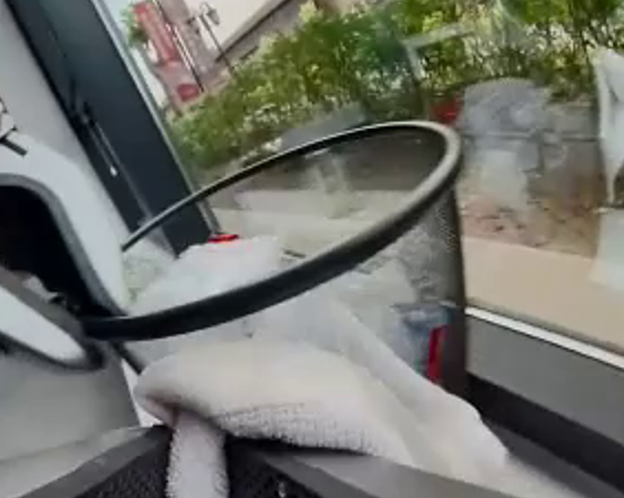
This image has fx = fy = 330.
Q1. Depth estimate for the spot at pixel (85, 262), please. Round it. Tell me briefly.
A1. Somewhere near 0.12 m.

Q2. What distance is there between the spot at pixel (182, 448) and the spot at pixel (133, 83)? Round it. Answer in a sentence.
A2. They're about 0.75 m apart.

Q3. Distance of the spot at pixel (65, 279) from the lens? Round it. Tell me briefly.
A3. Close to 0.13 m.

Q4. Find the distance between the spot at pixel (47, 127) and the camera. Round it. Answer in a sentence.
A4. It's 1.10 m away.

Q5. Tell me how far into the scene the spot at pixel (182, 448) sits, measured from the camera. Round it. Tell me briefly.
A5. About 0.09 m.

